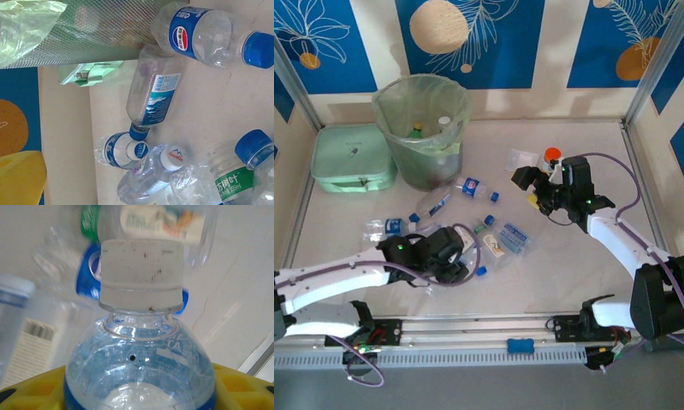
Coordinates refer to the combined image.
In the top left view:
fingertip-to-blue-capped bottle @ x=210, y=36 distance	164 mm
